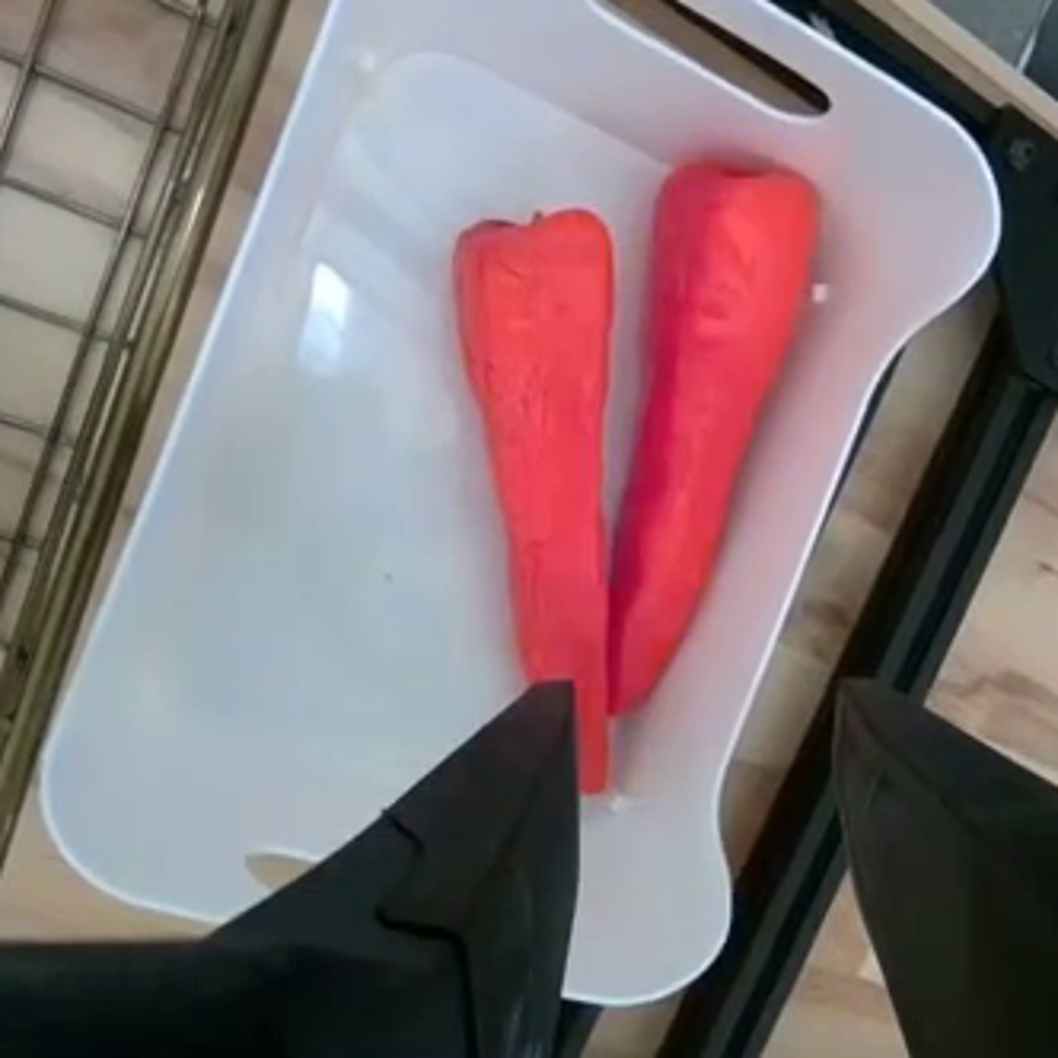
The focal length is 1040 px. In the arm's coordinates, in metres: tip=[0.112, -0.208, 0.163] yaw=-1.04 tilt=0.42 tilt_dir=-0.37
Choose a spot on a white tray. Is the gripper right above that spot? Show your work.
White tray: pixel (377, 642)
Where the gripper would land: (435, 560)
Offset right in the picture ~ -0.015 m
Offset up in the picture ~ -0.020 m
Picture right, in the arm's axes = (cos(yaw), sin(yaw)) = (cos(-1.04), sin(-1.04)) = (0.506, -0.862)
Picture up, in the arm's axes = (-sin(yaw), cos(yaw)) = (0.862, 0.506)
Move = offset right * picture right + offset up * picture up = -0.015 * (0.506, -0.862) + (-0.020) * (0.862, 0.506) = (-0.025, 0.003) m
New position = tip + move = (0.112, -0.208) + (-0.025, 0.003) = (0.087, -0.205) m
Distance to move = sqrt((-0.025)**2 + 0.003**2) = 0.025 m
Lined up (within 0.02 m)? 0.025 >= 0.02, so no
